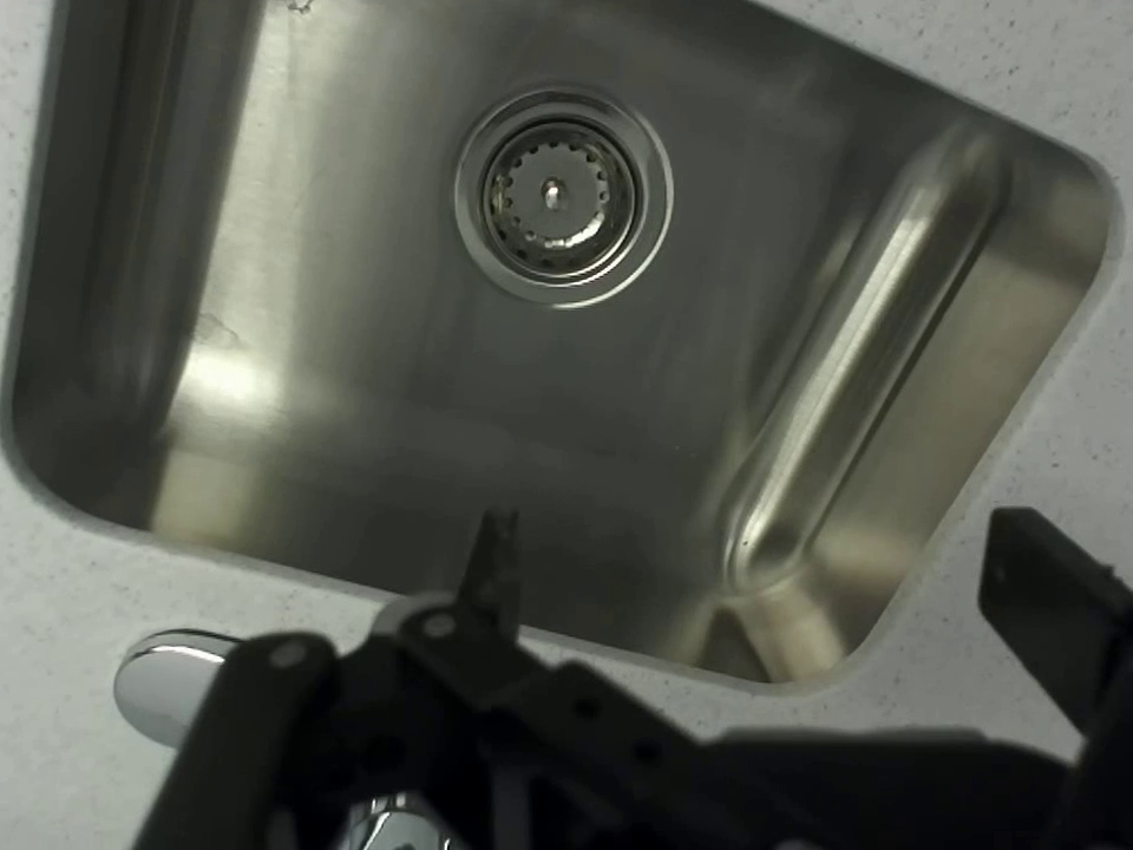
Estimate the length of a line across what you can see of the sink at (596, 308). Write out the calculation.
Real size ≈ 39.0 cm
Edges: (33, 169), (1021, 413)
Size in pixels = √((1021 - 33)² + (413 - 169)²) = 1018 px
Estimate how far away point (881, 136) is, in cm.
45.5
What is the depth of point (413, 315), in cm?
48.6
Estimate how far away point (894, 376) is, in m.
0.473
